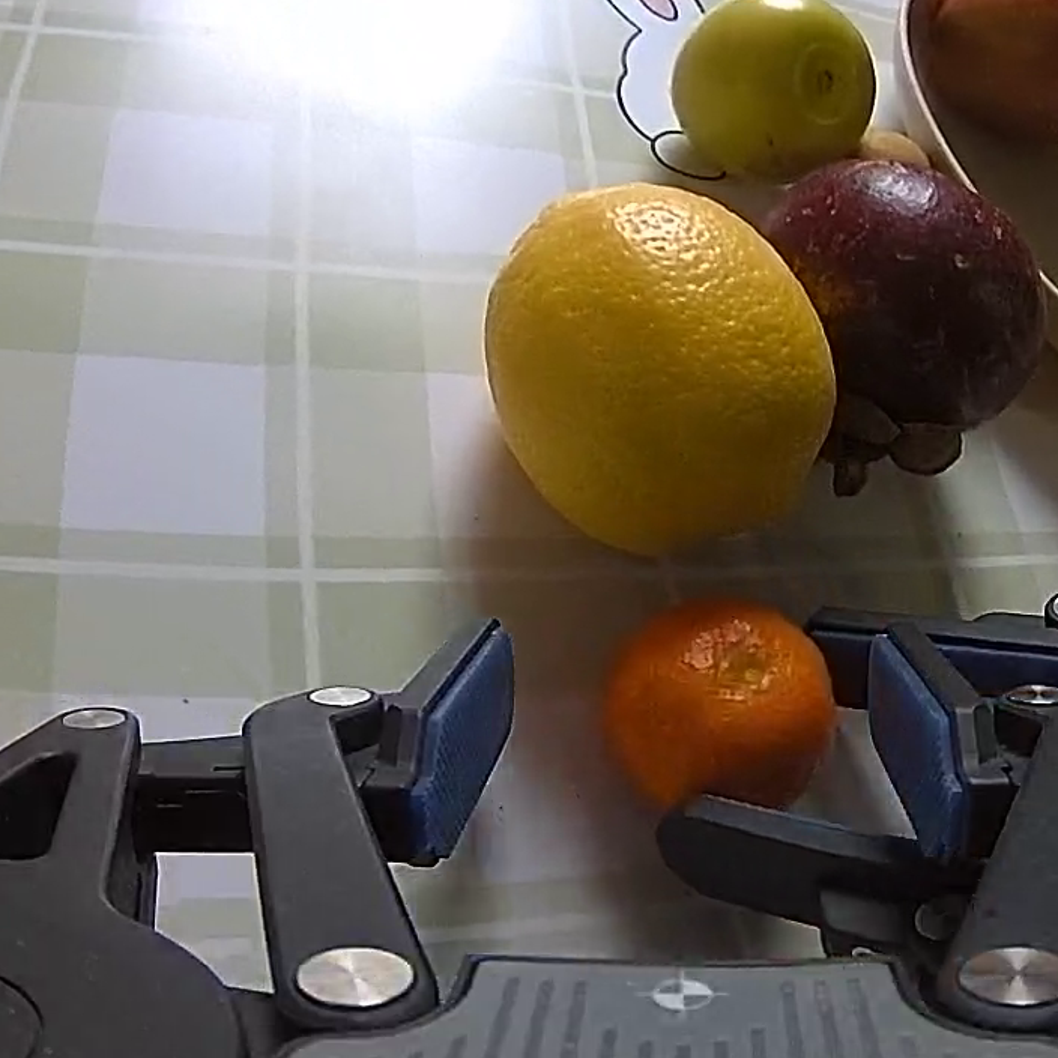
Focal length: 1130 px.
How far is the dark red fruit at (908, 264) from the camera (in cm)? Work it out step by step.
True size ≈ 5.4 cm
Opposite edges: (858, 160), (984, 420)
Apparent size = √((984 − 858)² + (420 − 160)²) = 289 px
Distance from the camera = focal length × true size ÷ apparent size = 1130 × 5.4 ÷ 289 = 21.1 cm
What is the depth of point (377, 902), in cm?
7.0
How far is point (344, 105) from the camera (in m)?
0.24
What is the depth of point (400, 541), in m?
0.19
